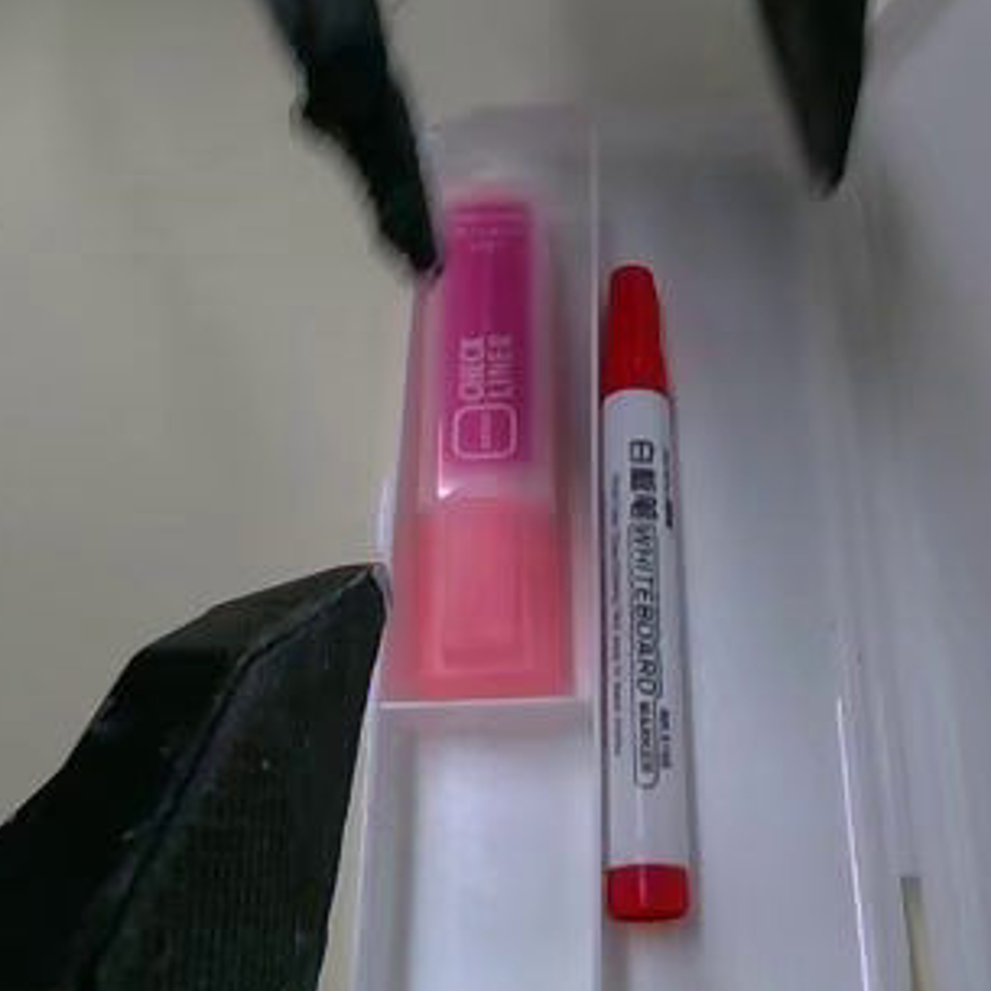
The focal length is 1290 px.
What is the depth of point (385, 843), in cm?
21.2
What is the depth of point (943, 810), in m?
0.211
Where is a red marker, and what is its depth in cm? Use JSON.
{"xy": [644, 566], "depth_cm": 23.4}
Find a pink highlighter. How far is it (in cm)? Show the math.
Position in the image: (485, 527)
Endpoints: (409, 443), (558, 448)
Apparent size = √((558 − 409)² + (448 − 443)²) = 149 px
Physical size ≈ 2.7 cm
Depth = focal length × physical size / apparent size = 1290 × 2.7 / 149 = 23.4 cm
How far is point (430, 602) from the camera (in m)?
0.221
